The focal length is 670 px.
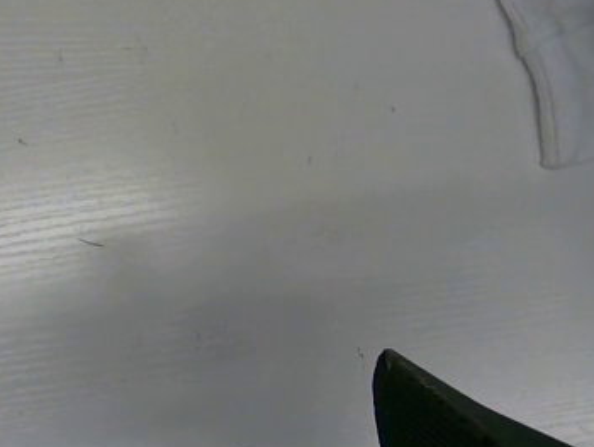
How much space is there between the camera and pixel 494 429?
0.327 ft

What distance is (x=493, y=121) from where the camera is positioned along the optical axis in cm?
36.8

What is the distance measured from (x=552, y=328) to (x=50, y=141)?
0.278 m

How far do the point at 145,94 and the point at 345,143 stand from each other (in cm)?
10.2

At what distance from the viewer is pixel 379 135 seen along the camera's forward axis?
0.351 metres

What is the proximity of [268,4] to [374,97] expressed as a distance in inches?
2.75

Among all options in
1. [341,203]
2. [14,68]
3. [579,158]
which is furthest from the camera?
[579,158]

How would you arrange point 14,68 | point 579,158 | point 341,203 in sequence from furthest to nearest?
point 579,158, point 341,203, point 14,68

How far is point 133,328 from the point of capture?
0.314m

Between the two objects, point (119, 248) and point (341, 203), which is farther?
point (341, 203)

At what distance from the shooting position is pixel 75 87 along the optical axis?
1.022 ft

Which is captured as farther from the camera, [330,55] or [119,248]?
[330,55]

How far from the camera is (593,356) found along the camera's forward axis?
0.381m

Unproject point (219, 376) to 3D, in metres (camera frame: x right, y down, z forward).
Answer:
(-0.038, 0.076, 0.325)

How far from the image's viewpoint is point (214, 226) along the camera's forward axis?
1.073 ft

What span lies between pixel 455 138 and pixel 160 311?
6.90 inches

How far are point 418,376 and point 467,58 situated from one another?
0.894 ft

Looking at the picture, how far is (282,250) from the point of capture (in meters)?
0.336

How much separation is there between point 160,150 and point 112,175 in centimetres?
2.6

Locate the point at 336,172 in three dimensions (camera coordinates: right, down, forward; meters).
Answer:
(0.019, -0.025, 0.345)

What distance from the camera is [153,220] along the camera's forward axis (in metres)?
0.319

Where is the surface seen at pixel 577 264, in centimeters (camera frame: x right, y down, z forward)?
(14.8, 2.3, 37.9)

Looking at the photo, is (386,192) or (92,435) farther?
(386,192)
